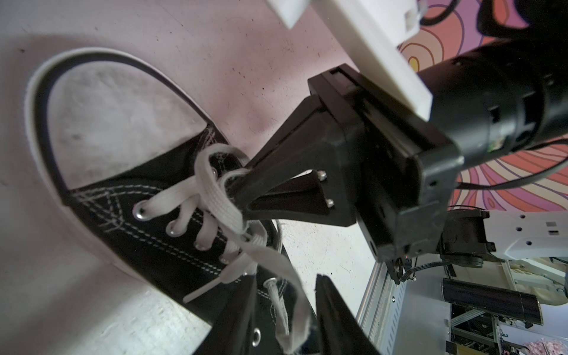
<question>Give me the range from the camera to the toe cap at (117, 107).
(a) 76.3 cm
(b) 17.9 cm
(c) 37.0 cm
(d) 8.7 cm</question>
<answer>(d) 8.7 cm</answer>
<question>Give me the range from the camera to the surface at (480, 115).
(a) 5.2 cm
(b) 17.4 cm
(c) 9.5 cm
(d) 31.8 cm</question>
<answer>(c) 9.5 cm</answer>
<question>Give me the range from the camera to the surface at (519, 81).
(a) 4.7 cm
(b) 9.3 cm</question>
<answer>(b) 9.3 cm</answer>
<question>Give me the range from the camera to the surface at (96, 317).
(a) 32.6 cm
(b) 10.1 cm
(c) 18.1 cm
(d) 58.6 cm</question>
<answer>(b) 10.1 cm</answer>
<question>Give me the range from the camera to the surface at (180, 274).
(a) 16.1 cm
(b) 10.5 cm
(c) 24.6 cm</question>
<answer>(b) 10.5 cm</answer>
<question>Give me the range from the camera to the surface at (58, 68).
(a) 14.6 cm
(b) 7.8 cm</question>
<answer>(b) 7.8 cm</answer>
